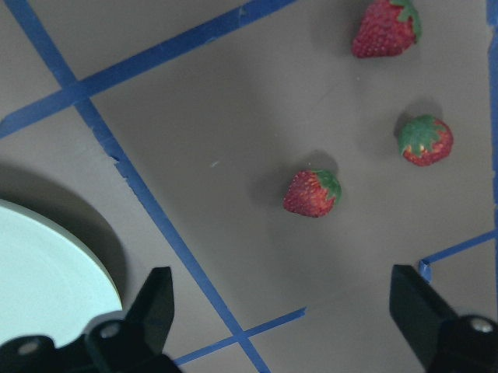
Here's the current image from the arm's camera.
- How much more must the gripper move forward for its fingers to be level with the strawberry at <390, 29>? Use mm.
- 44 millimetres.
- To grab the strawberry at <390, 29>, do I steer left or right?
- Right.
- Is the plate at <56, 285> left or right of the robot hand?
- Left.
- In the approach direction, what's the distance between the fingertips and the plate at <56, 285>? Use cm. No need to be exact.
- 8 centimetres.
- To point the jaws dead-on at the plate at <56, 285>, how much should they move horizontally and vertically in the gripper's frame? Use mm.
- Left 149 millimetres; down 47 millimetres.
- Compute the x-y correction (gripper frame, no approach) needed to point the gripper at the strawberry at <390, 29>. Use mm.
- Right 54 millimetres; up 109 millimetres.
